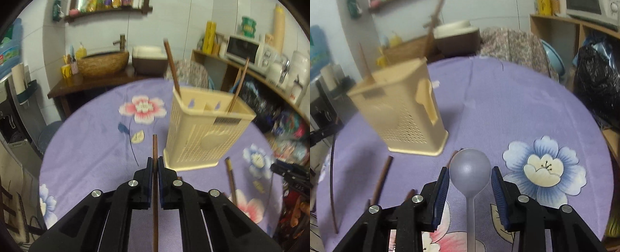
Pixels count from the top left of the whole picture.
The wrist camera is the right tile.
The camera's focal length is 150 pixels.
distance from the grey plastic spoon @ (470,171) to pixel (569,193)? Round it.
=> approximately 16 cm
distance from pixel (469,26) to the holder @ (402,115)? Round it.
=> approximately 68 cm
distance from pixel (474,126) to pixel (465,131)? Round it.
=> approximately 2 cm
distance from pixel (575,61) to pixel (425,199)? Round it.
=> approximately 77 cm
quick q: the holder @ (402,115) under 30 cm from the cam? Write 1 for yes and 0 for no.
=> 1
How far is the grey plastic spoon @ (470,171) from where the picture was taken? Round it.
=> approximately 12 cm
